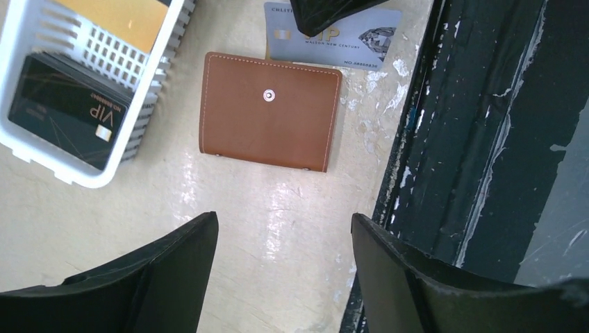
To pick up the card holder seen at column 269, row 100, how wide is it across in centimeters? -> 10.3
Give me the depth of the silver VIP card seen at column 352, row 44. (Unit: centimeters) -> 21.0
